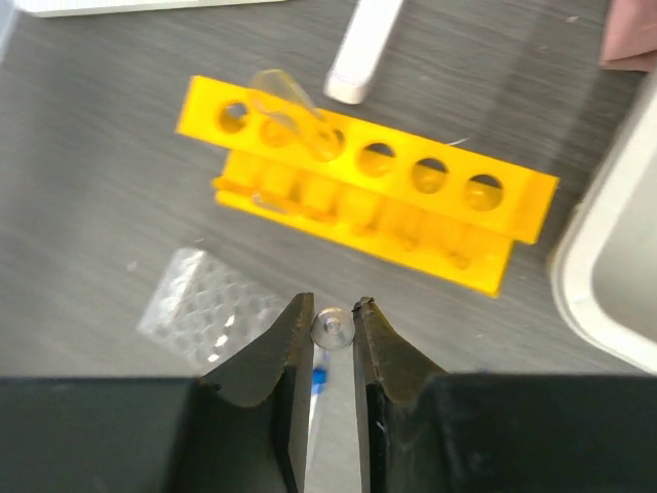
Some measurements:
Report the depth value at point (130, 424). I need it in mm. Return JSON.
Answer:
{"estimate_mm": 32}
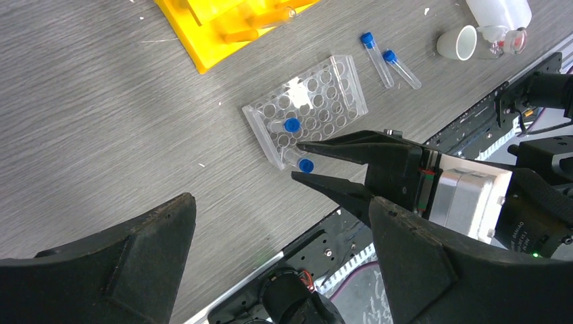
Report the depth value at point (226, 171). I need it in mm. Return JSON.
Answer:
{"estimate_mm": 335}
